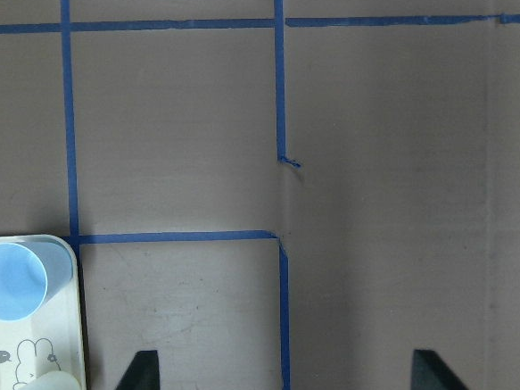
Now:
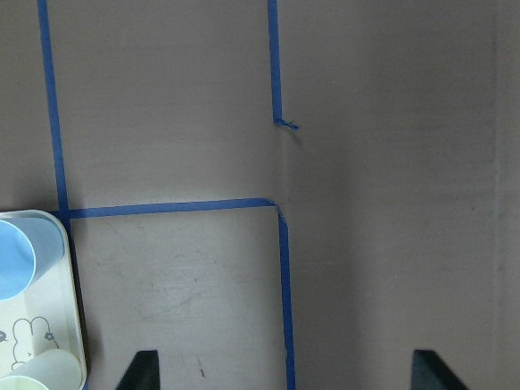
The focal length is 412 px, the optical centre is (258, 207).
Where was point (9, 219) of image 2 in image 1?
[23, 243]
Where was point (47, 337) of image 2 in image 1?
[50, 359]
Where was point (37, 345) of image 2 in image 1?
[39, 367]
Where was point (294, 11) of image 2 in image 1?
[300, 58]
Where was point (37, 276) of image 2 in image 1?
[46, 298]
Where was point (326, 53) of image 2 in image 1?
[329, 97]
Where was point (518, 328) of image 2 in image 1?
[509, 366]
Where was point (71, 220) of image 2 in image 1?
[81, 246]
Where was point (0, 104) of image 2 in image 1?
[21, 134]
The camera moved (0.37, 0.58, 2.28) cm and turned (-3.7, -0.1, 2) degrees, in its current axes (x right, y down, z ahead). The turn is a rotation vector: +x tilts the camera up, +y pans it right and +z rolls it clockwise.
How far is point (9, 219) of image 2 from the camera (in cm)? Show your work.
In image 1: (23, 243)
Lens distortion: small
Without the rotation = (23, 243) rotated by (3.7, 0.1, -2) degrees = (26, 224)
Disparity in x = 26 - 9 = 17 px
Pixels from centre = 26 - 258 = -232 px
Depth = (focal length × move right - pixels from centre × move ahead) / disparity = (412 × 0.37 - (-232) × 2.28) / 17 = (152.44 - (-528.96)) / 17 = 681.4 / 17 = 40.1 cm
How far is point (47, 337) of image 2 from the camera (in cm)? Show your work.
In image 1: (50, 359)
Lens distortion: small
Without the rotation = (50, 359) rotated by (3.7, 0.1, -2) degrees = (60, 336)
Disparity in x = 60 - 47 = 13 px
Pixels from centre = 60 - 258 = -198 px
Depth = (focal length × move right - pixels from centre × move ahead) / disparity = (412 × 0.37 - (-198) × 2.28) / 13 = (152.44 - (-451.44)) / 13 = 603.88 / 13 = 46.5 cm
